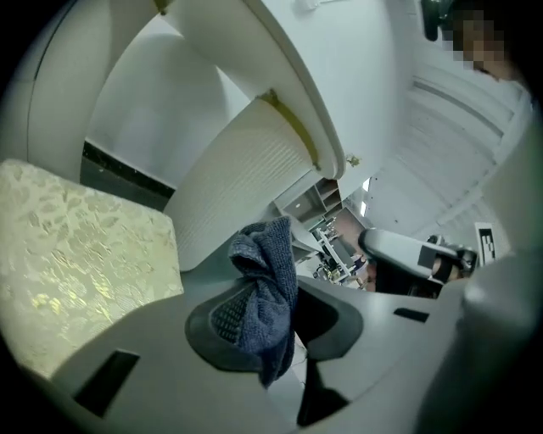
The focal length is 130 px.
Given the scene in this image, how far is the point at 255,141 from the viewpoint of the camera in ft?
0.891

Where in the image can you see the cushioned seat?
(76, 263)

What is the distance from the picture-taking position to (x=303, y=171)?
14.79 inches

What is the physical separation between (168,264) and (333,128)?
14.51 inches

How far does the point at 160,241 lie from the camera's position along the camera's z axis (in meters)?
0.159

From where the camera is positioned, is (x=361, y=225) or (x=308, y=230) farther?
(x=361, y=225)

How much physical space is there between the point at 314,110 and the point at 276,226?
22.7 cm

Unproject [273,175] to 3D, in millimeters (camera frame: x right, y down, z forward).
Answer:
(5, -107, 333)

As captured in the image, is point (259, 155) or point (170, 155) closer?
point (259, 155)

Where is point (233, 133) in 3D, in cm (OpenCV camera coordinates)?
(-9.1, -19.8, 27.0)

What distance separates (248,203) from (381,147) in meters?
1.753

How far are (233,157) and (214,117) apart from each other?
1.468 ft

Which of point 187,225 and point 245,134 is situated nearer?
point 245,134

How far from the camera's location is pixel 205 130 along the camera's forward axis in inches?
20.96

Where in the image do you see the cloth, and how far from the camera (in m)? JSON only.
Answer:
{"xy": [264, 292], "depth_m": 0.088}

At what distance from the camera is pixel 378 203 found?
3.590 metres

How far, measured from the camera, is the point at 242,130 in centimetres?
26.3

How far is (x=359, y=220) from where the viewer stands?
4.612 meters

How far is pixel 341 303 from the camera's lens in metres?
0.060
